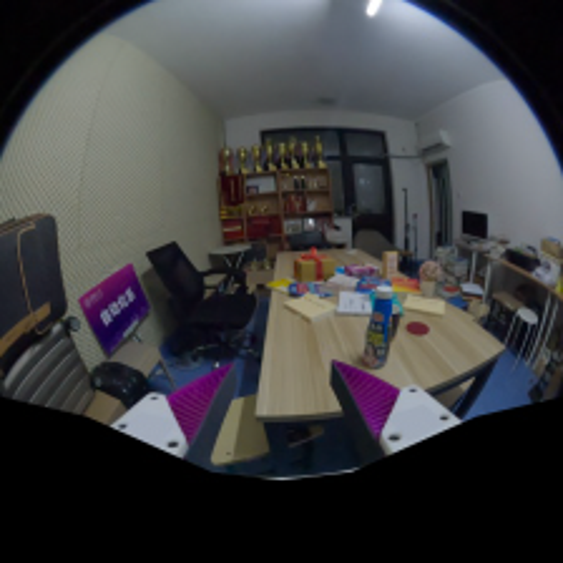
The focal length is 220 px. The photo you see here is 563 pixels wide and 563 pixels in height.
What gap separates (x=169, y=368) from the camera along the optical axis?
1.500 meters

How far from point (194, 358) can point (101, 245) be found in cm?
116.5

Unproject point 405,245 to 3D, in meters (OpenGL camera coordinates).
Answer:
(2.379, 0.682, -3.739)

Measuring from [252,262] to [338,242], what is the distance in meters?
1.328

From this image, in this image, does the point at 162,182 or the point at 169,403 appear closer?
the point at 169,403

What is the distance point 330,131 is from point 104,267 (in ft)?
12.765

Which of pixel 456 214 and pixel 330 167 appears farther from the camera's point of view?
pixel 330 167

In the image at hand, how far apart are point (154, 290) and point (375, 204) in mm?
3695

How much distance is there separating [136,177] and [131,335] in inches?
48.48

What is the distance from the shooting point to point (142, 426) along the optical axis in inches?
2.43

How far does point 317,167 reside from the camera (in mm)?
3174

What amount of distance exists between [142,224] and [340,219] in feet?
9.781

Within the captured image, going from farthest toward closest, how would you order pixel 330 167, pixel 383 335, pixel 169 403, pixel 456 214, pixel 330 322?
pixel 330 167
pixel 456 214
pixel 330 322
pixel 383 335
pixel 169 403

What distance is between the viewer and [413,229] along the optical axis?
3.664m

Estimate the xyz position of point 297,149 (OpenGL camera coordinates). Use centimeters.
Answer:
(24.9, 217.9, -319.4)

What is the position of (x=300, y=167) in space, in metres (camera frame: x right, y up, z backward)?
(0.285, 1.847, -3.248)

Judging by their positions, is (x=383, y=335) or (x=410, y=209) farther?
(x=410, y=209)

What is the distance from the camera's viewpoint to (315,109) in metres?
2.966

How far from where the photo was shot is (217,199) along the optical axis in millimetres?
3280

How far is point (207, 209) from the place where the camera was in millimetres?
2879

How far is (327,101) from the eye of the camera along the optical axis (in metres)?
2.639

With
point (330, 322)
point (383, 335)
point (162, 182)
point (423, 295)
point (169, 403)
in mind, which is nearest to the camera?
point (169, 403)

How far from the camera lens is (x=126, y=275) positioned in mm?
1264
